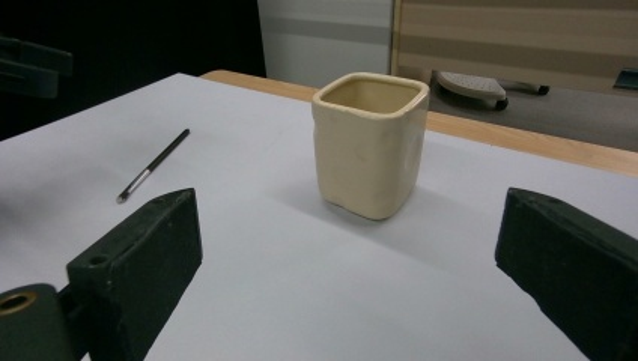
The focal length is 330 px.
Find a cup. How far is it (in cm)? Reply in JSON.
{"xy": [369, 142], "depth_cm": 24.4}
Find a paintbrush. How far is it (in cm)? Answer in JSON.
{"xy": [155, 164], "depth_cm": 39.9}
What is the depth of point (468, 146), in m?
0.391
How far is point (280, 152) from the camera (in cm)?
40.5
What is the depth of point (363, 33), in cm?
146.9
